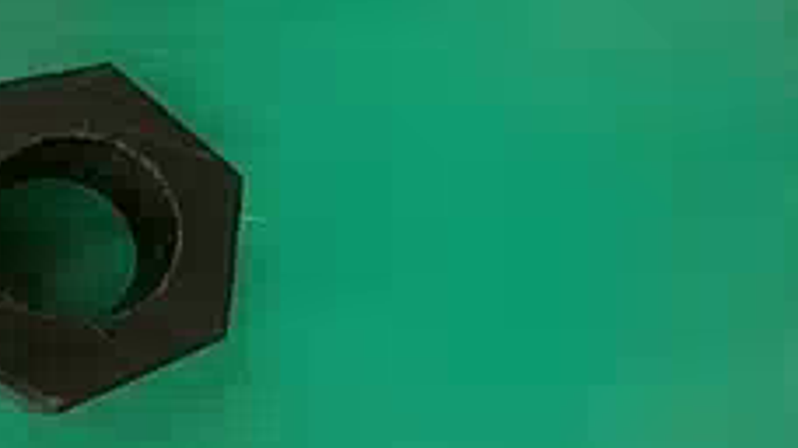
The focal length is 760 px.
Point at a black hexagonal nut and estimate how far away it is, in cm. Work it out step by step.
Pixel: (71, 127)
Opposite edges: (39, 411), (73, 73)
Size in pixels = √((73 - 39)² + (411 - 73)²) = 340 px
Real size ≈ 9.1 cm
Depth = focal length · real size / size in pixels = 760 · 9.1 / 340 = 20.3 cm
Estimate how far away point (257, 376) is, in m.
0.274
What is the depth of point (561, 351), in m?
0.365
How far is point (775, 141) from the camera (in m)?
0.508
